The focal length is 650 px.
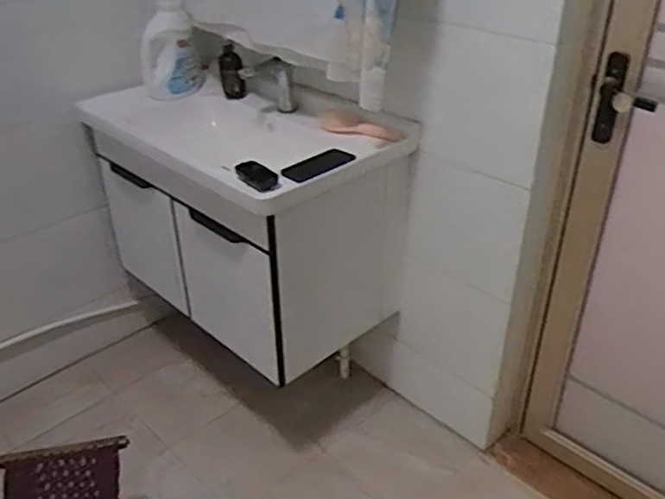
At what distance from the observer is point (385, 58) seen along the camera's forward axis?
1195 millimetres

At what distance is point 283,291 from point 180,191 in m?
0.306

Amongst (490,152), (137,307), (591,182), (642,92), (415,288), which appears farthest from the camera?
(137,307)

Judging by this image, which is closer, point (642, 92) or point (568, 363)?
point (642, 92)

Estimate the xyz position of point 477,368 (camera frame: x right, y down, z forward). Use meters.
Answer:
(0.361, 0.296, 1.613)

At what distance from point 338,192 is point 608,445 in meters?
0.886

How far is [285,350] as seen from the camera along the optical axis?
1367 mm

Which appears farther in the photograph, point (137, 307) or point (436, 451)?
point (137, 307)

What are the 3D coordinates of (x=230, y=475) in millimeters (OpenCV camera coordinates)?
(-243, 536, 1534)

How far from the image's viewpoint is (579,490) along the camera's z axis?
1511mm

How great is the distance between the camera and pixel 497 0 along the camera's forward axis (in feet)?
3.881

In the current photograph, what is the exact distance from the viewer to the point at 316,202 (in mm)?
1247

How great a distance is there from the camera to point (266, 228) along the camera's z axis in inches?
46.98

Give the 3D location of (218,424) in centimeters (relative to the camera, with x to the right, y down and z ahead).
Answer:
(-29.1, 44.8, 165.5)

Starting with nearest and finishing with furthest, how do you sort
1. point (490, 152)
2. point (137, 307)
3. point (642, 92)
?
1. point (642, 92)
2. point (490, 152)
3. point (137, 307)

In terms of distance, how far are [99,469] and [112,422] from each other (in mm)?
395

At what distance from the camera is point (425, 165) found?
1385mm

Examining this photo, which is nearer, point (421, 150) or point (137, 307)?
point (421, 150)

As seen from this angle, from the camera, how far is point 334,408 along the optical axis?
1.679 metres

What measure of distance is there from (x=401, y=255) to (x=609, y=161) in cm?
48.9

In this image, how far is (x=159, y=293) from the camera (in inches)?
66.91

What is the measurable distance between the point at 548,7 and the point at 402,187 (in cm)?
44.9

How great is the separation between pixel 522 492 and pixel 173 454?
2.760ft
